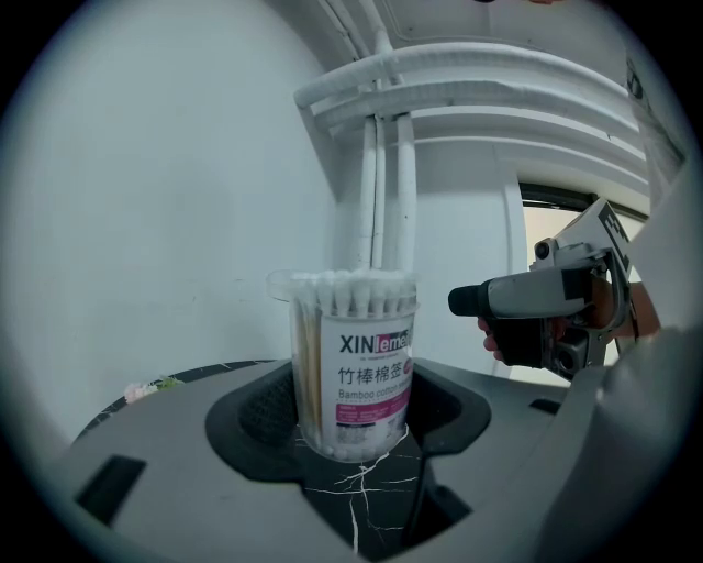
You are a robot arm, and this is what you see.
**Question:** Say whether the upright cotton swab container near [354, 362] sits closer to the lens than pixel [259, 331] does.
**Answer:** Yes.

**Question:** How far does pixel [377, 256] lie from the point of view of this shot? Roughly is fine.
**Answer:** About 778 millimetres.

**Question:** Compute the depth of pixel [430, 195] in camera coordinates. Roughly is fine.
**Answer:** About 877 millimetres.

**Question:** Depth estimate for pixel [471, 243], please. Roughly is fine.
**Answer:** About 786 millimetres.

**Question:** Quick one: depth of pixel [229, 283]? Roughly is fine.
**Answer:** About 521 millimetres.

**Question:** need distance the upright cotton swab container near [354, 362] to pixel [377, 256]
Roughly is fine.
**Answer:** About 745 millimetres.

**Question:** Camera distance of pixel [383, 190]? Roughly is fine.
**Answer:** About 770 millimetres.

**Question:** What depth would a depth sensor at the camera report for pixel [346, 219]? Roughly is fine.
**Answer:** About 1095 millimetres.

